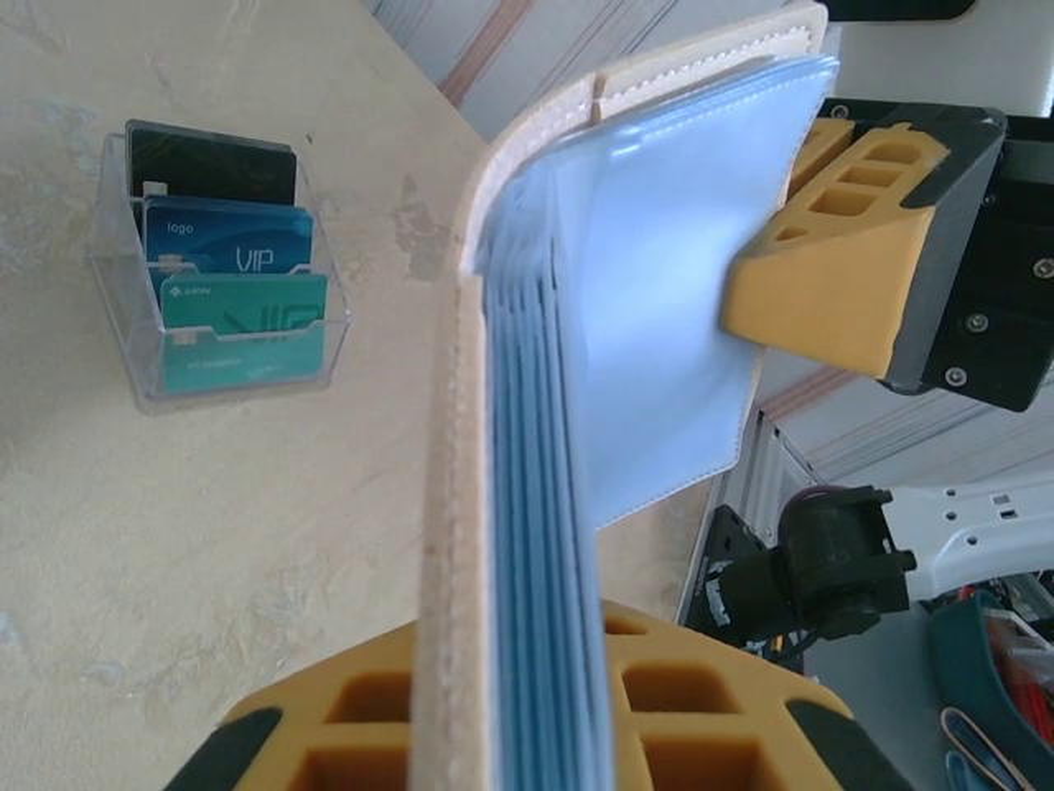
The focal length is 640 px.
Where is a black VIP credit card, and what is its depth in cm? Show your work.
Location: (173, 160)
Edge pixels: (127, 158), (295, 166)
Size in pixels = √((295 - 127)² + (166 - 158)²) = 168 px
Actual size ≈ 8.4 cm
Distance from the camera = focal length · actual size / size in pixels = 640 · 8.4 / 168 = 32.0 cm
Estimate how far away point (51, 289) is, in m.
0.31
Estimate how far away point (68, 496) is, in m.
0.27
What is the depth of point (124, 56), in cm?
41.1
